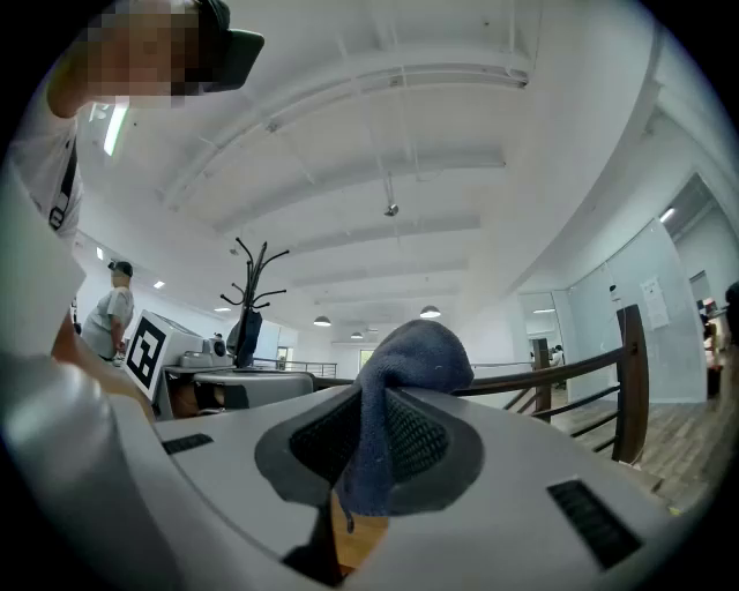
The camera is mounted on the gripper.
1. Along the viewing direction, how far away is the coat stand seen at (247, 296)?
0.92 m
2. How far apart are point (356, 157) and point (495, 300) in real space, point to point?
4.18 m
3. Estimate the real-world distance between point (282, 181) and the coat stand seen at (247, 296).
2.98 m
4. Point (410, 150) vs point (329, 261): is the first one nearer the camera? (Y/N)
Y
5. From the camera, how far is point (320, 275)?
5.68 m
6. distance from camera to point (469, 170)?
2.44 m
